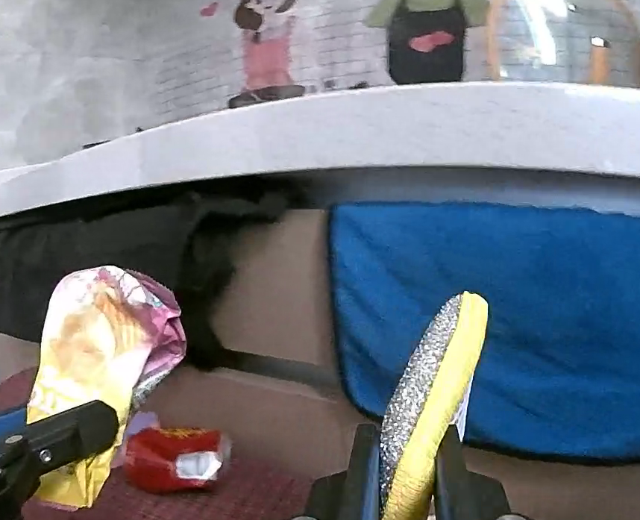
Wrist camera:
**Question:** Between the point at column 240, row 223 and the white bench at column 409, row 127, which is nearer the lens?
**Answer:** the white bench at column 409, row 127

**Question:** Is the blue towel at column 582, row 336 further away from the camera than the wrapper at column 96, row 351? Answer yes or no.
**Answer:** yes

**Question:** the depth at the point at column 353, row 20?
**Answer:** 88.9 cm

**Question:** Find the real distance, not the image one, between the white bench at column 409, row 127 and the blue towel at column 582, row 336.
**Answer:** 17.2 cm

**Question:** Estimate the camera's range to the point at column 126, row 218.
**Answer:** 44.0 cm

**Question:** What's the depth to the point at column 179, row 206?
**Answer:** 39.7 cm

